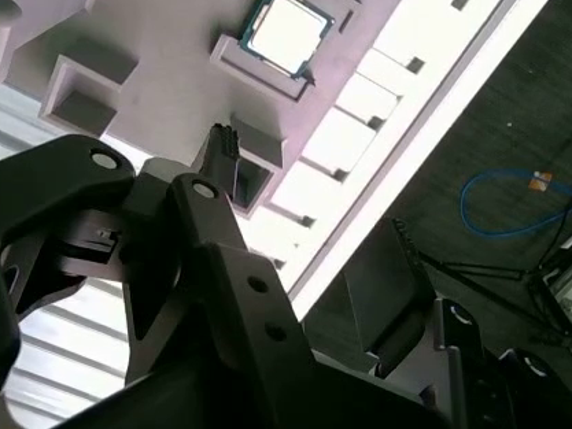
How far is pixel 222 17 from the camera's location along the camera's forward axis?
292 mm

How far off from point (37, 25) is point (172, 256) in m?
0.161

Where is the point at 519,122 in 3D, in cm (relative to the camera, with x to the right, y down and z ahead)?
(51.9, -20.4, 123.6)

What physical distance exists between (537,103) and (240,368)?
1295 mm

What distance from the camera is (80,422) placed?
0.203 ft

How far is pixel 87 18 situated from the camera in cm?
29.1

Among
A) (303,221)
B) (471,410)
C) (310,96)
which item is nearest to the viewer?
(471,410)

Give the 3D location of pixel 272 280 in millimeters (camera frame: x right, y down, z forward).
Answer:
(-2, 11, 91)

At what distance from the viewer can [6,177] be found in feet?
0.290

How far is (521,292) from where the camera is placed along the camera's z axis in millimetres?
1447

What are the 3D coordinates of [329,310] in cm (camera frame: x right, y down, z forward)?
(12.0, 26.6, 150.0)

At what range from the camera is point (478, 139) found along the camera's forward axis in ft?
4.113

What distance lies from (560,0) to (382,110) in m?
0.983

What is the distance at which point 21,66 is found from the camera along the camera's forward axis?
303mm

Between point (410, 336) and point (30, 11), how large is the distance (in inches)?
7.12

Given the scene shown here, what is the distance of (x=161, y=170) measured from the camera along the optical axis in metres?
0.123

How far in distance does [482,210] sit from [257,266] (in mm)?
1348

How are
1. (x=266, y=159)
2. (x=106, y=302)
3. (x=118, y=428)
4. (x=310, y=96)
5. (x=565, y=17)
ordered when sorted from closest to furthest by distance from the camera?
(x=118, y=428) < (x=266, y=159) < (x=310, y=96) < (x=106, y=302) < (x=565, y=17)

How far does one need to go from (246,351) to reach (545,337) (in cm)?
168.0

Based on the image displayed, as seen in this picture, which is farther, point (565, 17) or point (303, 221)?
point (565, 17)

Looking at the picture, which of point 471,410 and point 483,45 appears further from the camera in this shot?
point 483,45

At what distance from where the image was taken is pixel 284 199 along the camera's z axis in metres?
0.359

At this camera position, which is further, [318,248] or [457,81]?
[318,248]
